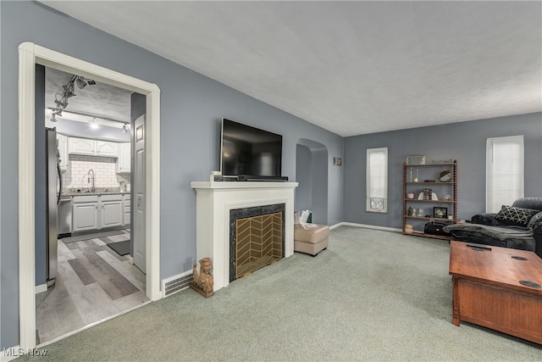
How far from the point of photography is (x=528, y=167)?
430cm

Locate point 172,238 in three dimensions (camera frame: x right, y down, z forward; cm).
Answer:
(-112, 65, 253)

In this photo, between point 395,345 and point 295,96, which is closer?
point 395,345

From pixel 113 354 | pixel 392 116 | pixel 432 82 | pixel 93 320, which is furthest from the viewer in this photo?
pixel 392 116

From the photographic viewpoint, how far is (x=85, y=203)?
5.07 metres

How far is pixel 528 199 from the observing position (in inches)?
157

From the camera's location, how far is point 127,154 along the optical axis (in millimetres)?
6055

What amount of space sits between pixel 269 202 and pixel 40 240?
8.94 feet

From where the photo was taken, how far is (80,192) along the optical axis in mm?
5250

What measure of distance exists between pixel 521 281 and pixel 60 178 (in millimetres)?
5200

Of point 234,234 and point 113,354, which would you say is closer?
point 113,354

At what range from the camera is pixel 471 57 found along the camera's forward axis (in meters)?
2.35

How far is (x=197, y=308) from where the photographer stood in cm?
221

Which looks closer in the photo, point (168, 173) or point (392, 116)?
point (168, 173)

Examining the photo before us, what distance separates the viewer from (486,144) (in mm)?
4707

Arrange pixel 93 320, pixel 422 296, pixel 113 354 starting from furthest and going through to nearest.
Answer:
pixel 422 296
pixel 93 320
pixel 113 354

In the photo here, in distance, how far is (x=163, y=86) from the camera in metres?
2.44

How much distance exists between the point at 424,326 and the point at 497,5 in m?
2.59

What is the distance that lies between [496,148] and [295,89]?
180 inches

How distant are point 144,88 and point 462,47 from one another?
319cm

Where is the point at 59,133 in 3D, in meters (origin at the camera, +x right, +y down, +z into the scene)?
(-4.77, -1.07, 5.05)

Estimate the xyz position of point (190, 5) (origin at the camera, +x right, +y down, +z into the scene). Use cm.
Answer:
(-60, -131, 167)

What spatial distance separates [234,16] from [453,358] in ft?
9.94
